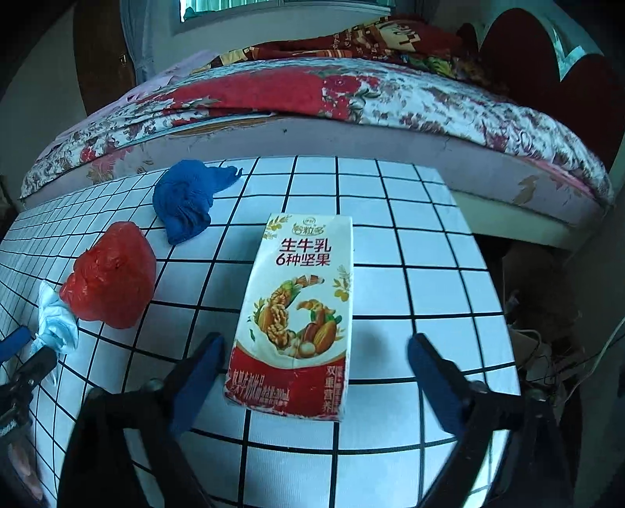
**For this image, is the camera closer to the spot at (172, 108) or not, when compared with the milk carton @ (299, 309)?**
No.

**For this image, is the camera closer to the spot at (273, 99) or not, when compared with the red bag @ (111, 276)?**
No.

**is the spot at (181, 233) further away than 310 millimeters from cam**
No.

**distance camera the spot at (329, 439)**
About 9.6 centimeters from the camera.

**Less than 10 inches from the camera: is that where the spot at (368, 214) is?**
Yes.

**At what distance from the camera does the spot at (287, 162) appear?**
Roughly 24.5 centimeters.

